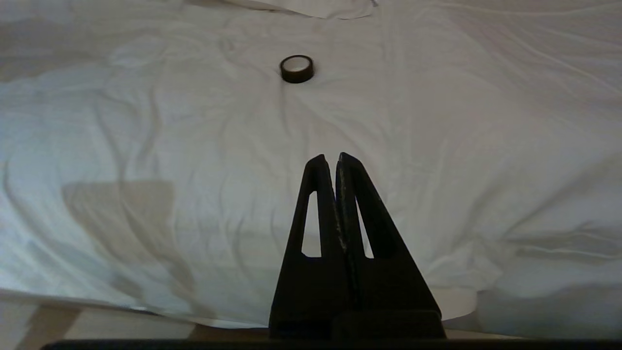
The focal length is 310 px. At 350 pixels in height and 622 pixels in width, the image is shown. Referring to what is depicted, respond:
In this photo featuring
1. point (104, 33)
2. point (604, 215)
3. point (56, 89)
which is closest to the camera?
point (604, 215)

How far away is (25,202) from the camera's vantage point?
361 mm

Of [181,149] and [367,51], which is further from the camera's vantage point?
[367,51]

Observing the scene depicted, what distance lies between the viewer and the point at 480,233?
9.58 inches

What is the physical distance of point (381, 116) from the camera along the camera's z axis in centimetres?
40.1

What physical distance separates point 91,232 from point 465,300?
0.392 m

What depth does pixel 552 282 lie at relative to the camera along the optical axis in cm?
24.2

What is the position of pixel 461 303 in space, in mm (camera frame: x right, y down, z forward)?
(117, 98, 246)

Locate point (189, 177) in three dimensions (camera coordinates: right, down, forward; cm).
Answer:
(-13.8, 0.0, 35.3)

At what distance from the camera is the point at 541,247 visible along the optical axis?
0.792 ft

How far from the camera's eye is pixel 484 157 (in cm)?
25.9

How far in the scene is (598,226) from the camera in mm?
232

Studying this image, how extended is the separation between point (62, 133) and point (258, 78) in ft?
0.875

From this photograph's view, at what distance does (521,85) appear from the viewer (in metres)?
0.293

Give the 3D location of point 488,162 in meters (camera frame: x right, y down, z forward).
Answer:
(0.144, -0.012, 0.256)

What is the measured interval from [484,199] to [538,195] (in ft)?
0.123

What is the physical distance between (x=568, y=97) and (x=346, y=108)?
0.235 metres

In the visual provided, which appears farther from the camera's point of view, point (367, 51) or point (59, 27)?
point (59, 27)

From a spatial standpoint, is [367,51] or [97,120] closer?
[97,120]

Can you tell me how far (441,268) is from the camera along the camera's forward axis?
0.803ft

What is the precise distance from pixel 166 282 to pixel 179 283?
18 mm

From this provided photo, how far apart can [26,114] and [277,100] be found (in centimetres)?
33.6

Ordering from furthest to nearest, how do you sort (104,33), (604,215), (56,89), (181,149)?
(104,33) → (56,89) → (181,149) → (604,215)
